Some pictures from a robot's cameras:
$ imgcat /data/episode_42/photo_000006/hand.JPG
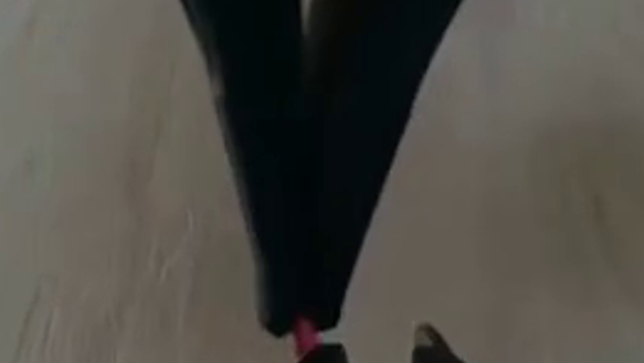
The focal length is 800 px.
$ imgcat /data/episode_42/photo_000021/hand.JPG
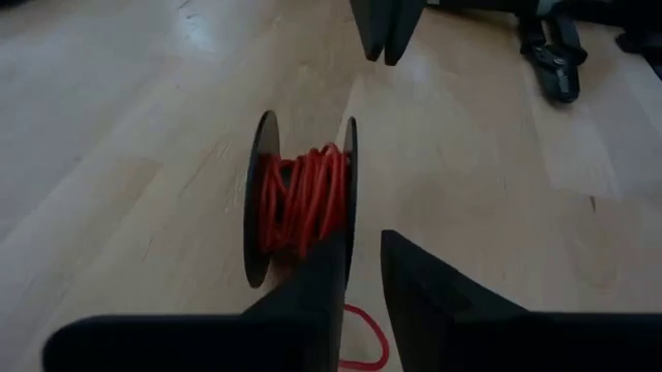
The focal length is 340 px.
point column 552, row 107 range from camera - 9.8 inches
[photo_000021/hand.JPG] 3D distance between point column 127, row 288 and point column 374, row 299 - 4.2 inches
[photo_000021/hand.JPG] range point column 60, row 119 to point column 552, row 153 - 12.2 inches
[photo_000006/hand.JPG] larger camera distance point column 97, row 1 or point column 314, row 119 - Point column 97, row 1
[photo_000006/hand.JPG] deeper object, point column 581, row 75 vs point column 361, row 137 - Point column 581, row 75
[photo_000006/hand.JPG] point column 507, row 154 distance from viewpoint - 7.6 inches
